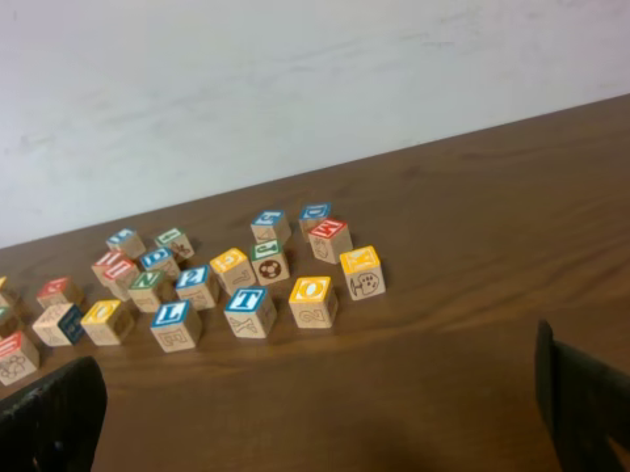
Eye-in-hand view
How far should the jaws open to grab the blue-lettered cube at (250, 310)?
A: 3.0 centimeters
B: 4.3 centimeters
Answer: B
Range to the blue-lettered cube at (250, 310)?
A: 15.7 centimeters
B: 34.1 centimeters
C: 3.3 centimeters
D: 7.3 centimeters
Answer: B
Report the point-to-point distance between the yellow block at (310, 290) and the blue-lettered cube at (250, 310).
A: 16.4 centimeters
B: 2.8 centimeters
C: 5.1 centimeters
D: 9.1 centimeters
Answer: C
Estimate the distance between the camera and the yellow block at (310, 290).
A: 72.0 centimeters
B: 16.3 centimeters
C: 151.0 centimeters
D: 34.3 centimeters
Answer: D
